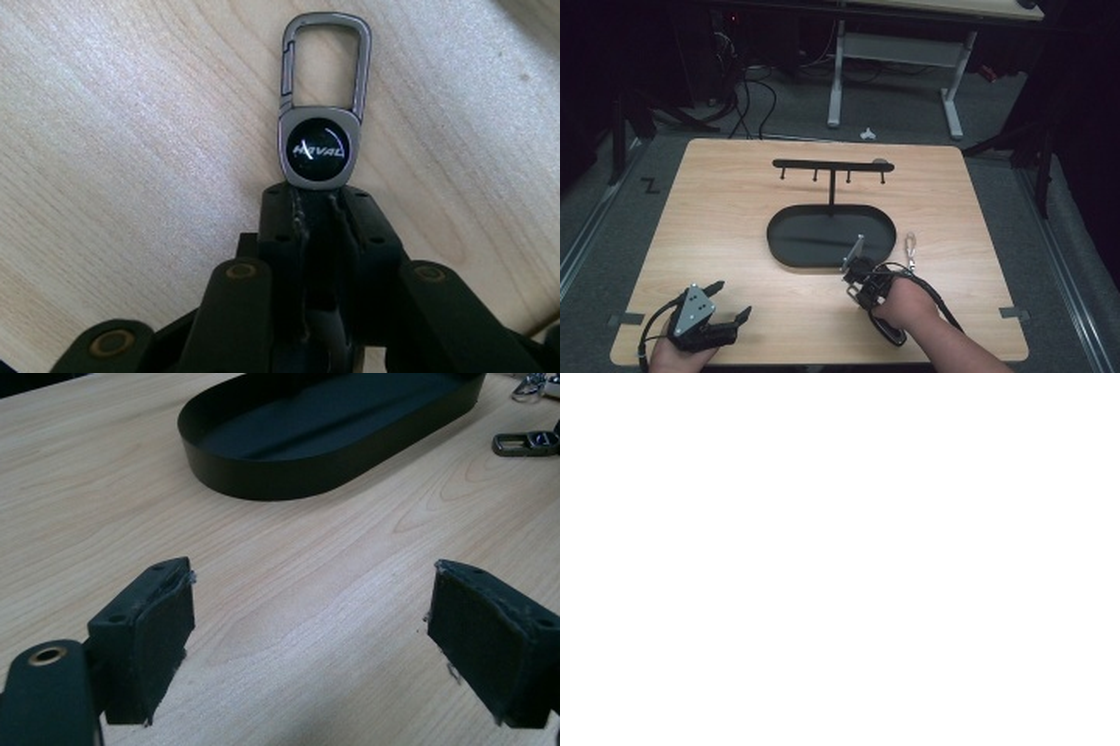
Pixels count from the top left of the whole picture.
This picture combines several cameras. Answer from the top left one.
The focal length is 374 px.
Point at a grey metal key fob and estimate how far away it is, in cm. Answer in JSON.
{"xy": [319, 125], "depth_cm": 7.9}
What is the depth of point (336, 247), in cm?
8.2
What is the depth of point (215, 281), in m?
0.07
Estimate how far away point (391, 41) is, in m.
0.09
